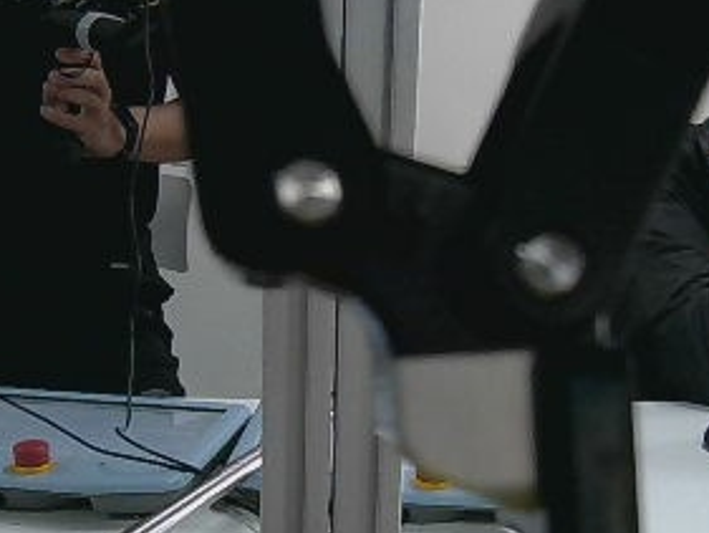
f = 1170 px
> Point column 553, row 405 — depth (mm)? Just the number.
111
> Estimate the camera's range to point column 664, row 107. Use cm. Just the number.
10.6
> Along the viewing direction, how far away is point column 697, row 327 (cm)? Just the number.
125.7
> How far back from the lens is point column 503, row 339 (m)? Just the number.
0.110
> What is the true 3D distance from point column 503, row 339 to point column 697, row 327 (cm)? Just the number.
120.2
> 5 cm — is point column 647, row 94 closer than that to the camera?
nope
